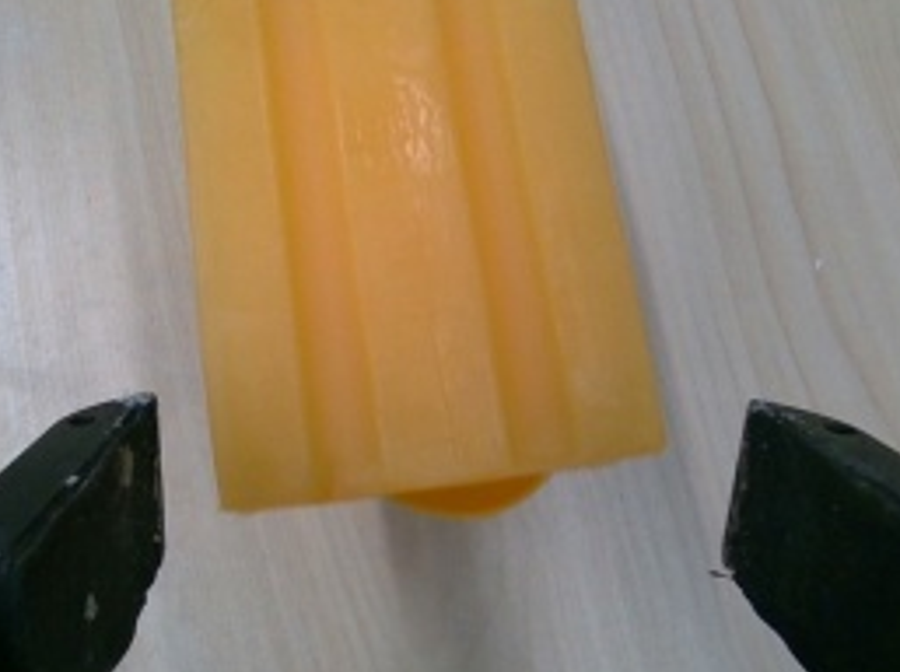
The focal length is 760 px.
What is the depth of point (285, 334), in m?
0.12
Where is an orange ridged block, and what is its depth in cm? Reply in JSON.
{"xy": [425, 355], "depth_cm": 12.0}
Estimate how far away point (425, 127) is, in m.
0.13
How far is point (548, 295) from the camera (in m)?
0.12
